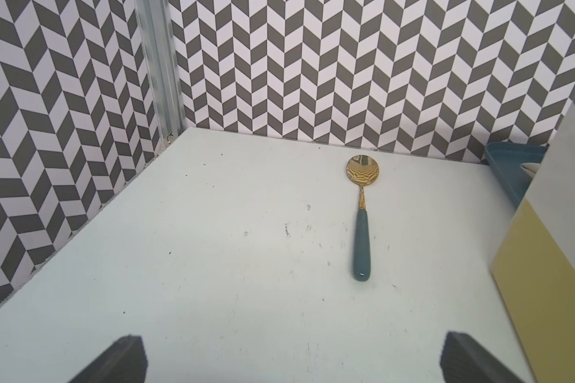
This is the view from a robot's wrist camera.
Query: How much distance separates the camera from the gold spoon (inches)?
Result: approx. 15.3 in
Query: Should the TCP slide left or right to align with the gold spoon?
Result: right
